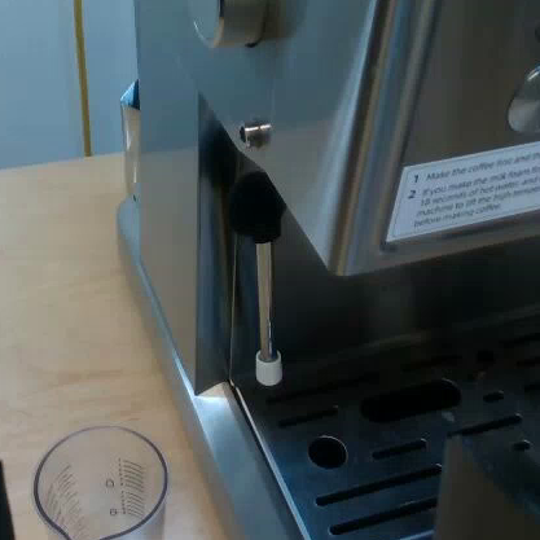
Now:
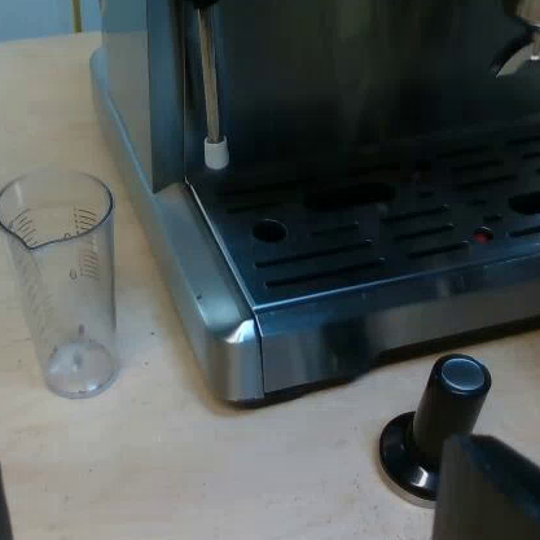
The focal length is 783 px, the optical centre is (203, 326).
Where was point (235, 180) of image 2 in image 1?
[284, 380]
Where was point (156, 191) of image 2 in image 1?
[198, 392]
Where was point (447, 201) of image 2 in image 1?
[517, 407]
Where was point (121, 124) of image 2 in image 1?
[154, 301]
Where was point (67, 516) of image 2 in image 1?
out of view
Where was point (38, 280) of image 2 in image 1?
out of view
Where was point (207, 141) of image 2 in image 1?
[259, 358]
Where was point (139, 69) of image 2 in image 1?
[182, 273]
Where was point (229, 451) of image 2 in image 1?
out of view
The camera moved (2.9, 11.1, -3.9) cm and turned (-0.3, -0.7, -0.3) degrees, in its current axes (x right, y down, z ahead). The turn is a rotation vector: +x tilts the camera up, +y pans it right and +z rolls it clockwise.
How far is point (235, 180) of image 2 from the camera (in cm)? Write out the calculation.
Same point in image 1: (284, 380)
Lens distortion: small
Corrected for the turn = (284, 380) rotated by (0.3, 0.7, 0.3) degrees = (293, 376)
Disparity in y = 376 - 180 = 196 px
Pixels from centre = 376 - 326 = 50 px
Depth = (focal length × move down - pixels from centre × move ahead) / disparity = (783 × 11.1 - 50 × (-3.9)) / 196 = (8691.3 - (-195)) / 196 = 8886.3 / 196 = 45.3 cm
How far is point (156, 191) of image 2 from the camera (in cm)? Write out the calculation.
Same point in image 1: (198, 392)
Lens distortion: small
Corrected for the turn = (198, 392) rotated by (0.3, 0.7, 0.3) degrees = (207, 388)
Disparity in y = 388 - 191 = 197 px
Pixels from centre = 388 - 326 = 62 px
Depth = (focal length × move down - pixels from centre × move ahead) / disparity = (783 × 11.1 - 62 × (-3.9)) / 197 = (8691.3 - (-241.8)) / 197 = 8933.1 / 197 = 45.3 cm
